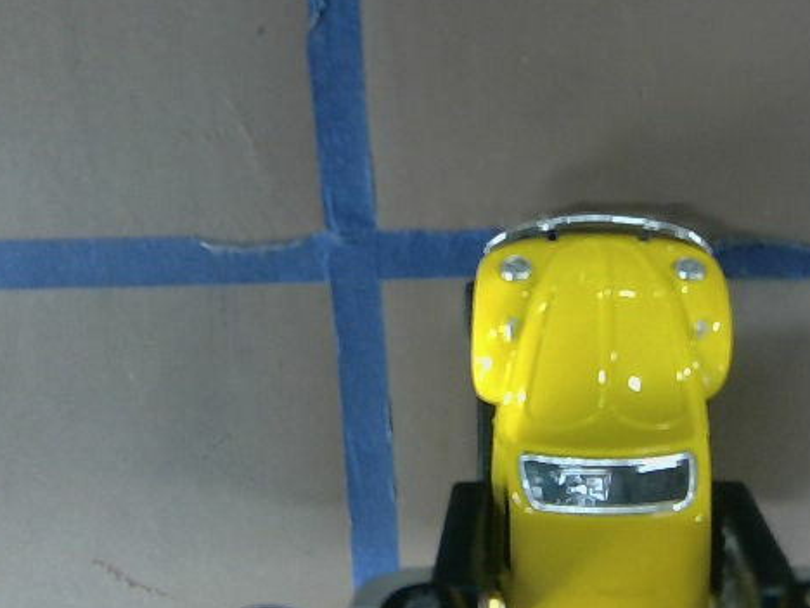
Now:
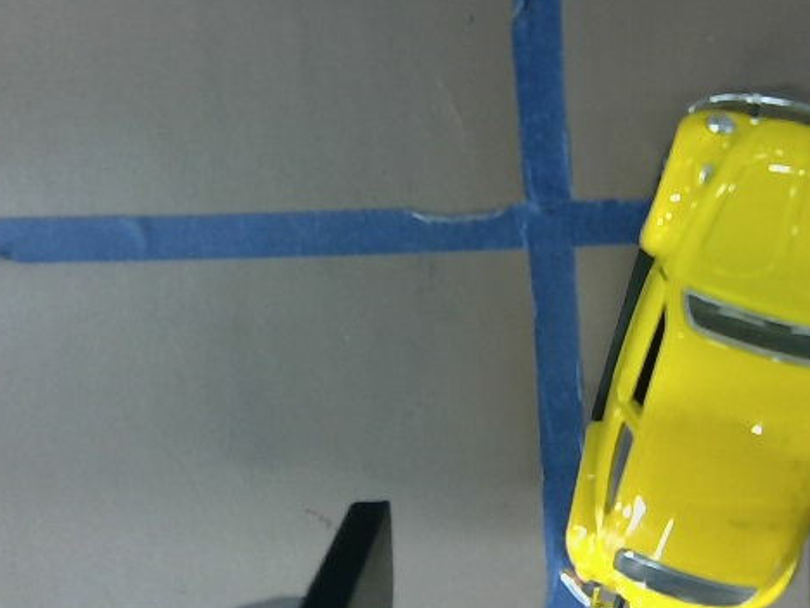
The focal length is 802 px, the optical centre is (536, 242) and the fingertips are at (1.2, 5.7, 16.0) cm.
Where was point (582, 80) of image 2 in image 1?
[387, 101]
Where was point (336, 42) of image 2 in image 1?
[107, 51]
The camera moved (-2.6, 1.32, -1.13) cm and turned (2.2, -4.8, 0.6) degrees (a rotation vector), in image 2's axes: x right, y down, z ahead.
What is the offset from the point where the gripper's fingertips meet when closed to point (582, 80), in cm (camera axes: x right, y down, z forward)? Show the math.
Same point in image 1: (387, 101)
Lens distortion: small
Without the rotation = (387, 101) rotated by (-2.2, 4.8, -0.6) degrees = (455, 135)
Disparity in x = 455 - 582 = -127 px
Pixels from centre = 455 - 536 = -81 px
Depth = (focal length * move right - pixels from centre * move ahead) / disparity = (802 * (-2.6) - (-81) * (-1.13)) / (-127) = (-2085.2 - 91.53) / (-127) = -2176.73 / (-127) = 17.1 cm
Right of the camera = (x - centre x) * depth / focal length = (582 - 536) * 17.1 / 802 = 1.0 cm
Down from the camera = (y - centre y) * depth / focal length = (80 - 242) * 17.1 / 802 = -3.5 cm
From the fingertips = (right, down, depth) - fingertips = (1.0, -3.5, 17.1) - (1.2, 5.7, 16.0) = (-0.2, -9.2, 1.1) cm
Would the fingertips close on that exact spot? no
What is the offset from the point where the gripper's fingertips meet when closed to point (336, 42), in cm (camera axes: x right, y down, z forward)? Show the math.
Same point in image 1: (107, 51)
Lens distortion: small
Without the rotation = (107, 51) rotated by (-2.2, 4.8, -0.6) degrees = (191, 94)
Disparity in x = 191 - 336 = -145 px
Pixels from centre = 191 - 536 = -345 px
Depth = (focal length * move right - pixels from centre * move ahead) / disparity = (802 * (-2.6) - (-345) * (-1.13)) / (-145) = (-2085.2 - 389.85) / (-145) = -2475.05 / (-145) = 17.1 cm
Right of the camera = (x - centre x) * depth / focal length = (336 - 536) * 17.1 / 802 = -4.3 cm
Down from the camera = (y - centre y) * depth / focal length = (42 - 242) * 17.1 / 802 = -4.3 cm
From the fingertips = (right, down, depth) - fingertips = (-4.3, -4.3, 17.1) - (1.2, 5.7, 16.0) = (-5.5, -10.0, 1.1) cm
Would the fingertips close on that exact spot? no
